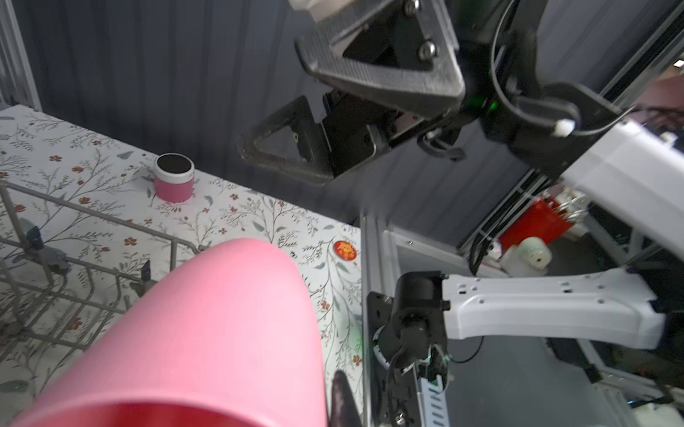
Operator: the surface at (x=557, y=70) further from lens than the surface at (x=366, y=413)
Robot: Yes.
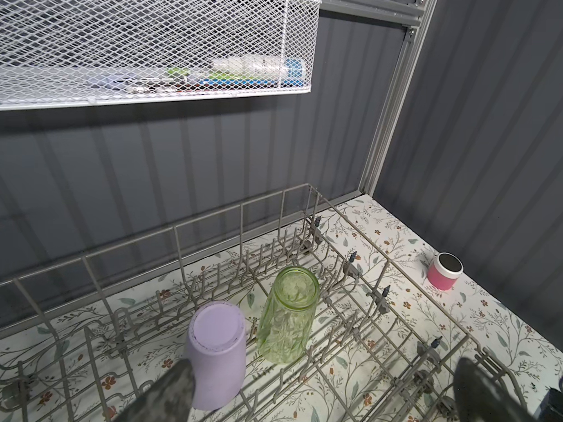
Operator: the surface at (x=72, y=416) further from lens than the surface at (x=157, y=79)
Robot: Yes.
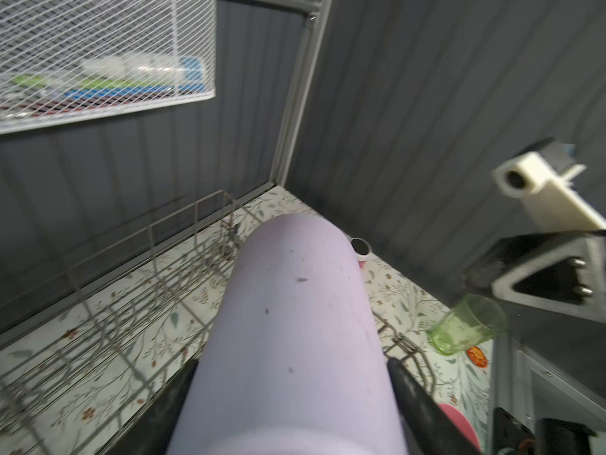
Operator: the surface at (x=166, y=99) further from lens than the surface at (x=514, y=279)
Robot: Yes.
